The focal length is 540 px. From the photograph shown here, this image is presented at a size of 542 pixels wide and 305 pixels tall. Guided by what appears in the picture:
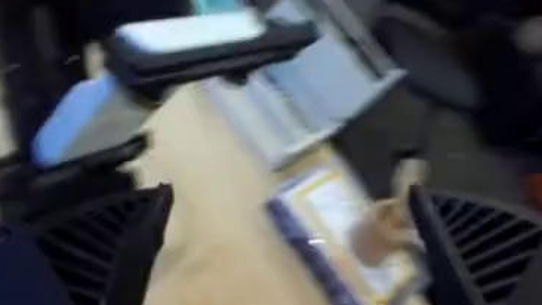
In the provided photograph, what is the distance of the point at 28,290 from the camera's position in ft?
0.407

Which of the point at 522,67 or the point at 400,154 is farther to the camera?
the point at 522,67

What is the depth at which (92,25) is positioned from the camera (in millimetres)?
348

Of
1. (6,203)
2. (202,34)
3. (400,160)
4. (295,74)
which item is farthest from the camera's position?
(400,160)

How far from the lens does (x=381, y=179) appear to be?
91.40 inches

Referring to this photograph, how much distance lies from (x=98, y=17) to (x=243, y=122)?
35.2 centimetres

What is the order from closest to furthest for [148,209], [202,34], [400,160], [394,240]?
1. [148,209]
2. [202,34]
3. [394,240]
4. [400,160]

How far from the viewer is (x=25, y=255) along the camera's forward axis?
0.135 metres

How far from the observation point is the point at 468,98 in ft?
6.898

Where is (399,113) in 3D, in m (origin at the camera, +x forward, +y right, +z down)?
(2.717, 0.648, -0.199)

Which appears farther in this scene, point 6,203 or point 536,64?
point 536,64

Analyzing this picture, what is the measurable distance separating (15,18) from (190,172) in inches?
11.59

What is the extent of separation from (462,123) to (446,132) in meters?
0.243

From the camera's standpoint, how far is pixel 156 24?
0.276 meters

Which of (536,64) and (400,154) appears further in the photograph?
(536,64)

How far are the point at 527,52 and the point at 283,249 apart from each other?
2.633m

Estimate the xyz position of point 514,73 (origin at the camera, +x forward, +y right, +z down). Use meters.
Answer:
(2.810, 1.282, -0.418)

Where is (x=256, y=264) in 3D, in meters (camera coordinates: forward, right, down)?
(0.585, -0.015, 0.120)

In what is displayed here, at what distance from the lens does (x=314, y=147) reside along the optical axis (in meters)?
0.714

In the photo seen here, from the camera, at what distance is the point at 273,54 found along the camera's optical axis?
1.064ft

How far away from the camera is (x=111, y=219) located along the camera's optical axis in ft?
0.512

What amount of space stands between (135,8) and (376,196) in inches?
78.22

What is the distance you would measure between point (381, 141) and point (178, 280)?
2.054m
